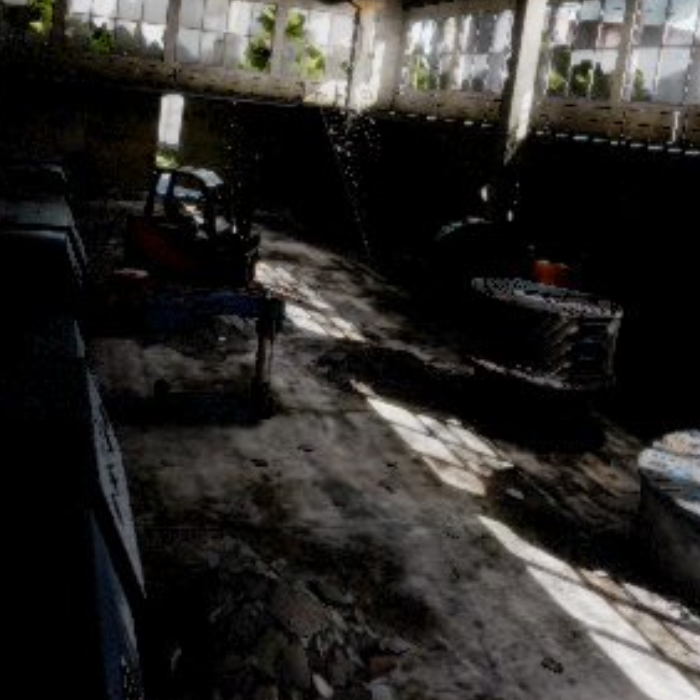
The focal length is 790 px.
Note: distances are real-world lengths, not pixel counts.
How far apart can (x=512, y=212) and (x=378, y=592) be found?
17237 millimetres

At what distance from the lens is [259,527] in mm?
8377

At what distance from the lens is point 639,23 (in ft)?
61.6

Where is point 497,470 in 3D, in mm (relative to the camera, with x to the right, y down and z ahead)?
(1720, 1357, 10713)

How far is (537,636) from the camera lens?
7.68m

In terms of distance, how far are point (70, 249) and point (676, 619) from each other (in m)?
8.43

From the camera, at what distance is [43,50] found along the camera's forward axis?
25.5 metres

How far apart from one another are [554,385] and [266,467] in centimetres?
410

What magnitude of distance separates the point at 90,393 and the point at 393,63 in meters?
27.1

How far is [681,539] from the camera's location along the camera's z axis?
28.4 feet

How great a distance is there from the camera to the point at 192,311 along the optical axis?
9161 millimetres

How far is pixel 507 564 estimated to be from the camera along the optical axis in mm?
8674

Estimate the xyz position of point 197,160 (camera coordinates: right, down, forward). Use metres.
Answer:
(-6.08, -7.55, 30.43)

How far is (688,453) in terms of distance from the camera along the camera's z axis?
950 centimetres

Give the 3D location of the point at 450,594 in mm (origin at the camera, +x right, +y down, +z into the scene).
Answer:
(819, 2088, 7991)

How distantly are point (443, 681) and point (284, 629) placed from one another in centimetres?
133

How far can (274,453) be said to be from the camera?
9.99 metres
